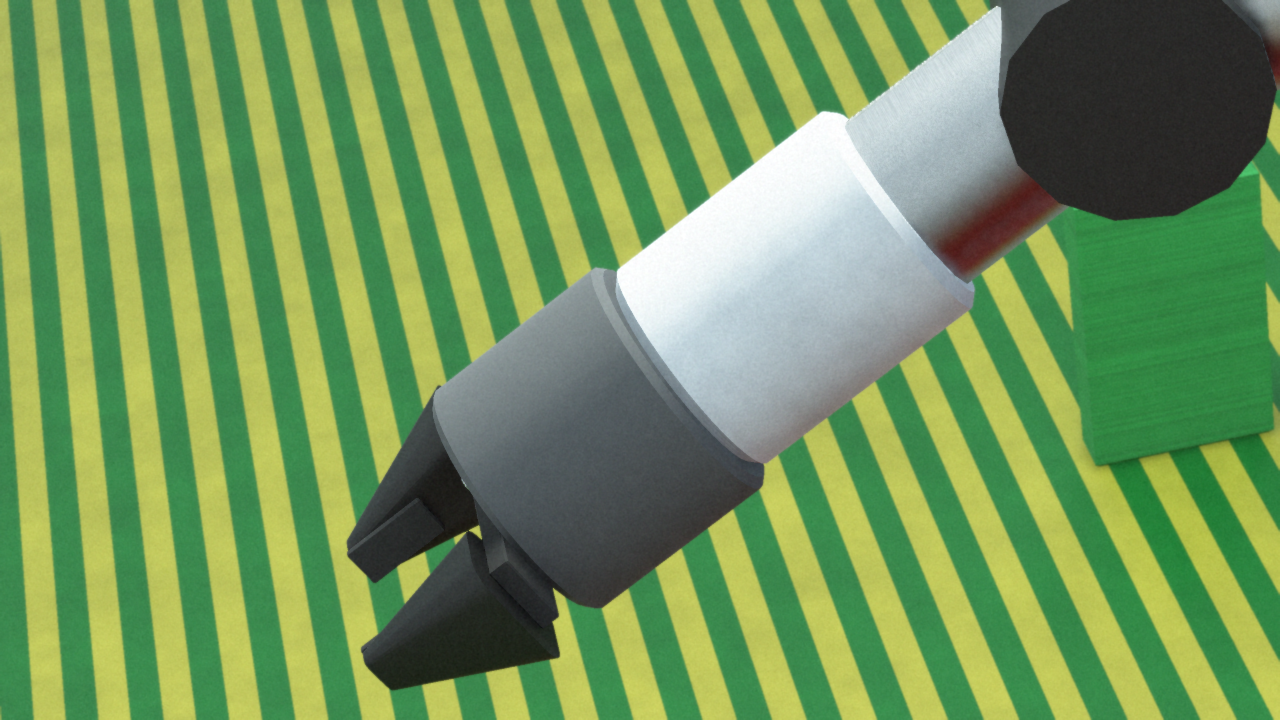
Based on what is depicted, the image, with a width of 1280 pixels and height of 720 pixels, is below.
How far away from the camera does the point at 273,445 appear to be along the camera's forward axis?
9.461 feet

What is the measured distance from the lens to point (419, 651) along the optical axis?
1.026 m

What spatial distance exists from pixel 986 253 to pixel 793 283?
0.050 m

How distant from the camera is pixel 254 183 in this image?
10.557ft

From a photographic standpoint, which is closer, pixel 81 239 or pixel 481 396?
pixel 481 396

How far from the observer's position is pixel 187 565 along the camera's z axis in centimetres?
276.8

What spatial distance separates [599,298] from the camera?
1.027 meters

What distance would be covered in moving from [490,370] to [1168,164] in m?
0.179

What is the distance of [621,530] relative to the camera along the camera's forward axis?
1026 millimetres

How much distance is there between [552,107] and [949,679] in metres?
0.861

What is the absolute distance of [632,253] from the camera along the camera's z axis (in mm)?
3048

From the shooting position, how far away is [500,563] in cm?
101.4

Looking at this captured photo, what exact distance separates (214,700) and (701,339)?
5.434 ft

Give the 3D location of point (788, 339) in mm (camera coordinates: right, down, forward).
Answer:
(37, -5, 1013)

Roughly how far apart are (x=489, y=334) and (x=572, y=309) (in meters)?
1.946

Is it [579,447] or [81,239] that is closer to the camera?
[579,447]

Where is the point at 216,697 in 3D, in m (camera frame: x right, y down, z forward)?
(-0.273, 0.218, 2.633)

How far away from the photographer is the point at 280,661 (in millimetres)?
2658

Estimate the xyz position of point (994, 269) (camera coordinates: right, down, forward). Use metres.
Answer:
(0.257, -0.066, 2.960)

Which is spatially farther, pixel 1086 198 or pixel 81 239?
pixel 81 239
